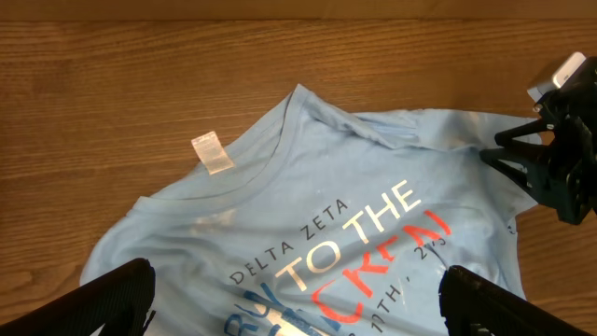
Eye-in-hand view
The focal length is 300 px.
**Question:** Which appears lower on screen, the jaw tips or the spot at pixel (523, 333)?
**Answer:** the spot at pixel (523, 333)

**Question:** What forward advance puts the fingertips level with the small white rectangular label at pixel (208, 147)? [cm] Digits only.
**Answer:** 23.0

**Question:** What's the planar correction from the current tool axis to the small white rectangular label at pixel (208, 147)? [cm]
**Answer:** left: 9.7, down: 5.0

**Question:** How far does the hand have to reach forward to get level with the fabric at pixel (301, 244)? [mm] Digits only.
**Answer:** 181

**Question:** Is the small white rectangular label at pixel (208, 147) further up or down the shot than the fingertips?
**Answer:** up

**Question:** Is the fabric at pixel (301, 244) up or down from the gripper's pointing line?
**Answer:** down

